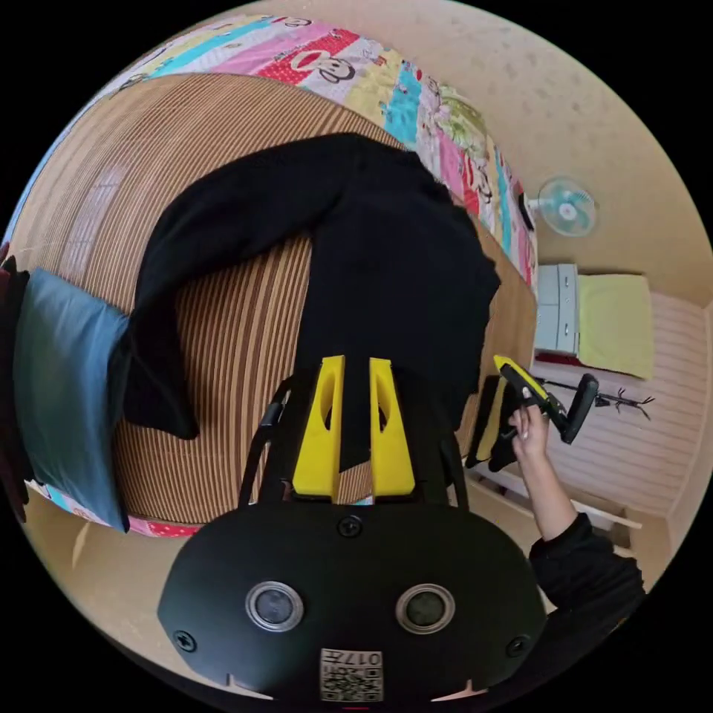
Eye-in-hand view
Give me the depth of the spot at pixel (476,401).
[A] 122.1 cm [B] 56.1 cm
[B] 56.1 cm
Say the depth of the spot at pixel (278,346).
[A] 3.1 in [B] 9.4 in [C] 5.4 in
[B] 9.4 in
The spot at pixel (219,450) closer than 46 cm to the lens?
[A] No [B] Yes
[B] Yes
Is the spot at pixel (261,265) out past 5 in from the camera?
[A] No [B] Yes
[B] Yes
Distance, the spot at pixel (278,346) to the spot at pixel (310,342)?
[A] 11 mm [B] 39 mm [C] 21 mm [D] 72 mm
[B] 39 mm
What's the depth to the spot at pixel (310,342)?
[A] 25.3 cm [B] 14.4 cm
[A] 25.3 cm
